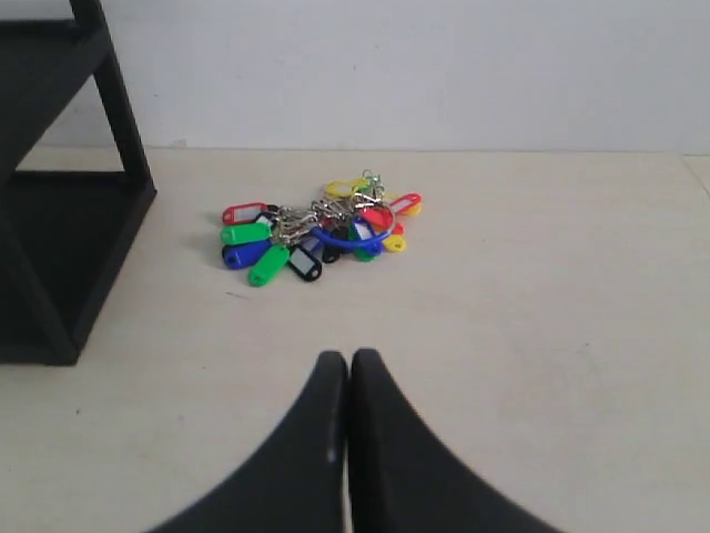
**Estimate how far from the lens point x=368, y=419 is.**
I'd say 0.087m.

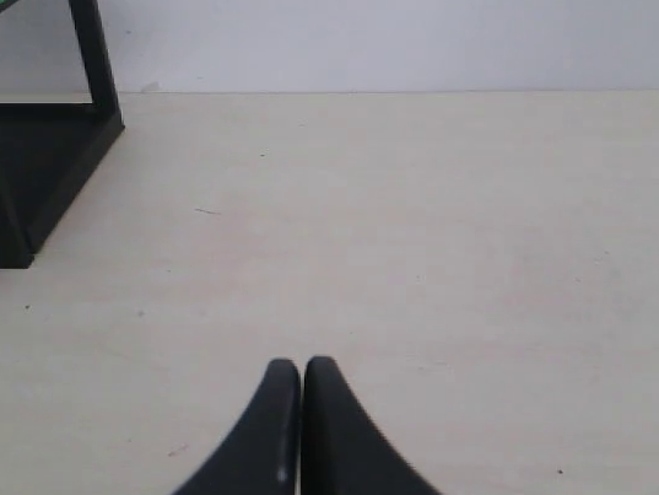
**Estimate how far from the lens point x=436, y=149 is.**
I'd say 0.561m.

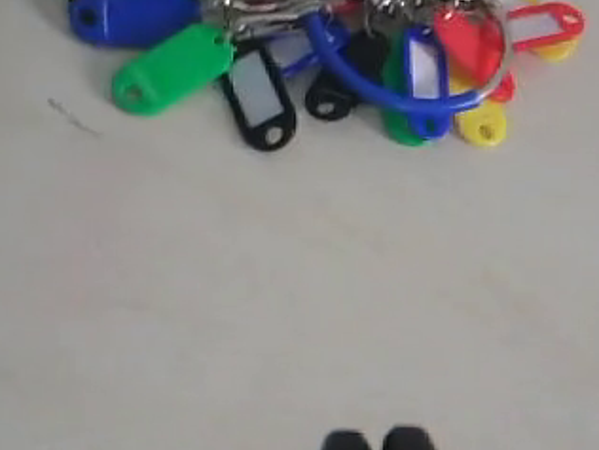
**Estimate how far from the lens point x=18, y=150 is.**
I'd say 0.335m.

